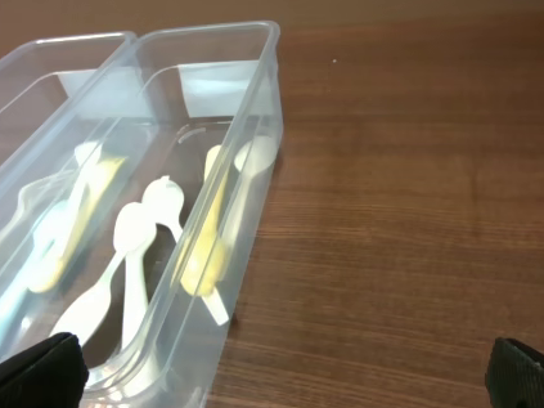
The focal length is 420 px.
<question>how far away is the surface at x=480, y=260 from the camera in this shot
No need to be exact. Write numbers in words.</question>
<answer>twenty-seven centimetres</answer>
<question>I want to know how far the surface at x=205, y=171 is from the camera. No need to be exact. Write numbers in words.</question>
<answer>thirty-eight centimetres</answer>
<question>The surface at x=405, y=187 or the surface at x=304, y=14: which one is nearer the camera?</question>
<answer>the surface at x=405, y=187</answer>
<question>I want the one farther from the camera, the surface at x=81, y=193 or the surface at x=477, y=173.</question>
<answer>the surface at x=81, y=193</answer>
<question>Length of the straight line joining the surface at x=462, y=81 and the surface at x=81, y=193? No need to be exact. Write numbers in words.</question>
<answer>thirty-nine centimetres</answer>
<question>The surface at x=462, y=81 is how far from the camera? No need to be exact. Write numbers in words.</question>
<answer>forty-two centimetres</answer>
<question>If you measured straight from the surface at x=477, y=173 to the surface at x=405, y=187 with a ruler, what would you get? No need to be exact. Write numbers in words.</question>
<answer>six centimetres</answer>
